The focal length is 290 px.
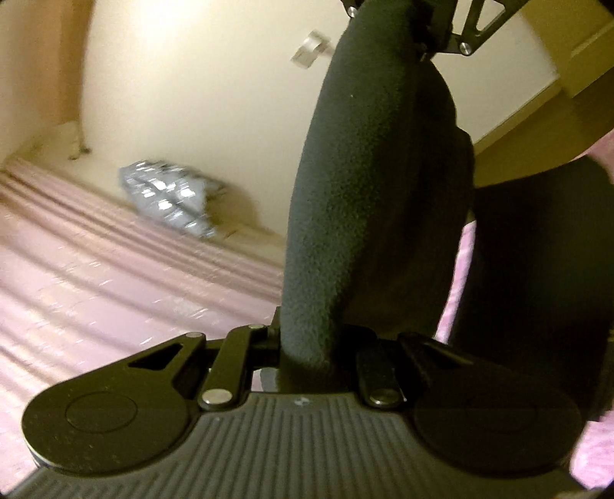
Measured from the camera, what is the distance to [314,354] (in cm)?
8.7

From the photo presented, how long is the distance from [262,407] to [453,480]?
0.140 ft

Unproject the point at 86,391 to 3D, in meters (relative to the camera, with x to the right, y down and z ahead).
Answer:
(-0.052, 0.033, 0.048)

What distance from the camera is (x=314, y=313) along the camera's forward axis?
8.5 centimetres

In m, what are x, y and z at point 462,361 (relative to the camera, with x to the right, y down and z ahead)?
(0.044, 0.030, 0.068)

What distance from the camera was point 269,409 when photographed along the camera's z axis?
5.5cm

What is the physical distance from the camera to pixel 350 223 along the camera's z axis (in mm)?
80

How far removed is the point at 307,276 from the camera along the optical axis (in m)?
0.084

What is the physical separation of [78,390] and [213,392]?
36 mm

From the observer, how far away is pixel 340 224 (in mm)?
80

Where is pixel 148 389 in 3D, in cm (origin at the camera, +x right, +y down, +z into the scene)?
(-3.6, 3.2, 5.5)

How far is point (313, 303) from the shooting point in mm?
85

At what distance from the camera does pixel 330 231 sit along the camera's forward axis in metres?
0.081

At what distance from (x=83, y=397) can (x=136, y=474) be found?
2.5cm

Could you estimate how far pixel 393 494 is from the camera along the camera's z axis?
3.4 cm
